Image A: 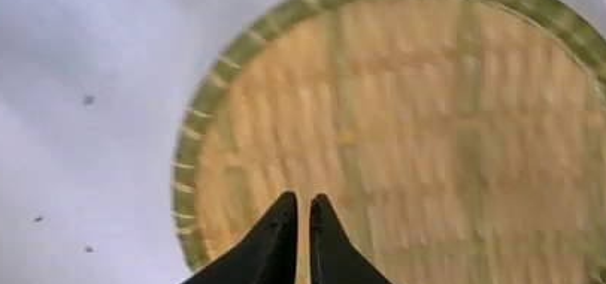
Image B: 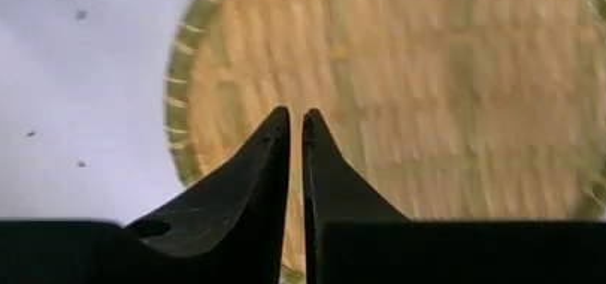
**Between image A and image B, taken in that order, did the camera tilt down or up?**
Down

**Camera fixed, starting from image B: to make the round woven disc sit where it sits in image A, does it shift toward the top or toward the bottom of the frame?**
Toward the bottom

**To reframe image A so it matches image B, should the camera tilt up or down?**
Down

